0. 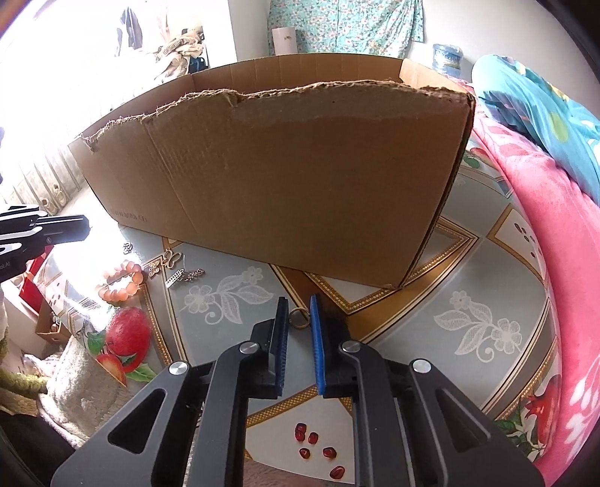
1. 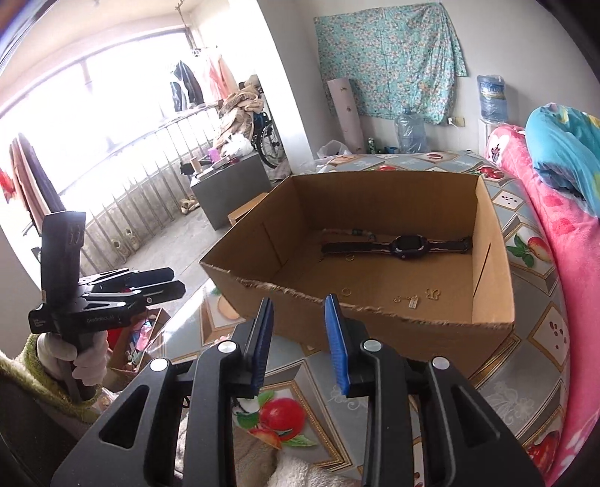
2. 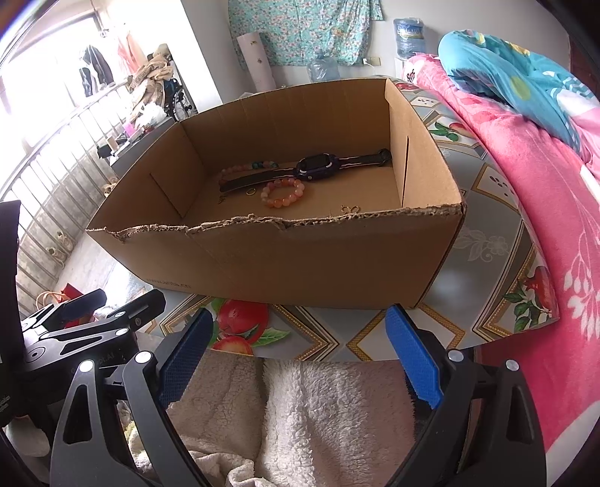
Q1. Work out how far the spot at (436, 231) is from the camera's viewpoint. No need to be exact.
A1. about 9 cm

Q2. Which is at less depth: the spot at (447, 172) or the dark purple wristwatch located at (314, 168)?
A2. the spot at (447, 172)

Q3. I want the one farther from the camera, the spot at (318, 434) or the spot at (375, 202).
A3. the spot at (375, 202)

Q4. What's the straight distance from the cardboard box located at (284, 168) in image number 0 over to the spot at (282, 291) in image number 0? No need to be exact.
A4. about 8 cm

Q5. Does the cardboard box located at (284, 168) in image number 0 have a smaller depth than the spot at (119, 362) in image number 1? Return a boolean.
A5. true

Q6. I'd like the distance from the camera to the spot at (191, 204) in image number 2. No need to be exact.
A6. about 32 cm

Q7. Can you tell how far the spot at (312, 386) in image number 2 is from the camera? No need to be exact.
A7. about 16 cm

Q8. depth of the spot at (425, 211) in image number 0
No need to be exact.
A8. about 8 cm

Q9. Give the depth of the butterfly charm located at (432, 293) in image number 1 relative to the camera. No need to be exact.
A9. about 25 cm

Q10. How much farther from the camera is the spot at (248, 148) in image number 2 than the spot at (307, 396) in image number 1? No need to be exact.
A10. 11 cm

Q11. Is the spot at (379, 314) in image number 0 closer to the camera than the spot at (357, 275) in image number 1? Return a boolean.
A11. true

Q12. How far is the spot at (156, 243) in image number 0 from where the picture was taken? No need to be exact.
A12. about 18 cm

